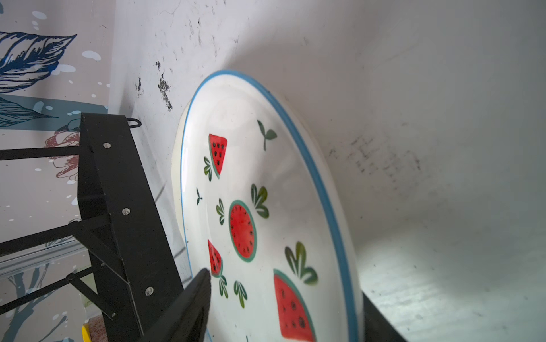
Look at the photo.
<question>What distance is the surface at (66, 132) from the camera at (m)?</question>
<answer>0.468 metres.</answer>
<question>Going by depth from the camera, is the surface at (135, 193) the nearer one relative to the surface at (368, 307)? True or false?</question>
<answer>False.</answer>
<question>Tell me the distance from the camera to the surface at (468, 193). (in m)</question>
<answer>0.084 metres.</answer>
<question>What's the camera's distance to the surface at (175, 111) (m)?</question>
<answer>0.241 metres.</answer>
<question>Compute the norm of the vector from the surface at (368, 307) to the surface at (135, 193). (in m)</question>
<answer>0.294 metres.</answer>
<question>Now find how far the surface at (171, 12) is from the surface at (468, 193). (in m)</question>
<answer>0.298 metres.</answer>
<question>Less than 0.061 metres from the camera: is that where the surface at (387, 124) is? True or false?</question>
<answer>False.</answer>
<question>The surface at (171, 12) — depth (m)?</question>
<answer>0.217 metres.</answer>
